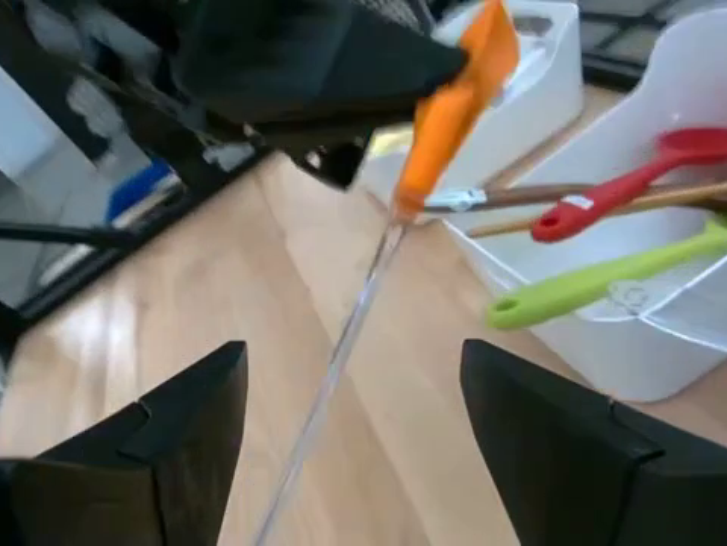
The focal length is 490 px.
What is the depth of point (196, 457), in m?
0.07
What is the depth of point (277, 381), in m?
0.38
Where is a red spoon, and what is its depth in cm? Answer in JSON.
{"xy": [688, 146], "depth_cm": 28.1}
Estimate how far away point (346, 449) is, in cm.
30.9
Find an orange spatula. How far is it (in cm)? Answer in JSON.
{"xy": [449, 111], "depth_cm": 12.5}
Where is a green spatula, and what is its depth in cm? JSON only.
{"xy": [553, 296], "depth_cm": 18.9}
